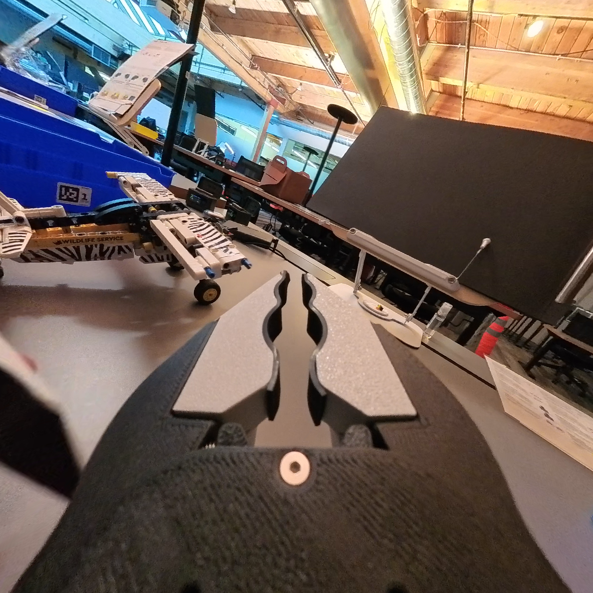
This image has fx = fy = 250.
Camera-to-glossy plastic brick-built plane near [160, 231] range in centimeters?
Approximately 21.9 centimeters.

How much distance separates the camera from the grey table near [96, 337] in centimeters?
It's 19.9 centimeters away.

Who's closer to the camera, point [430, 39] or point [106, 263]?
It's point [106, 263].

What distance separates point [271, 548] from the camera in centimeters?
4.0 centimeters, roughly.

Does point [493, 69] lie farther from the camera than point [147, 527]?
yes

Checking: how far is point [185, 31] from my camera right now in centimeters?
Close to 491.6 centimeters.

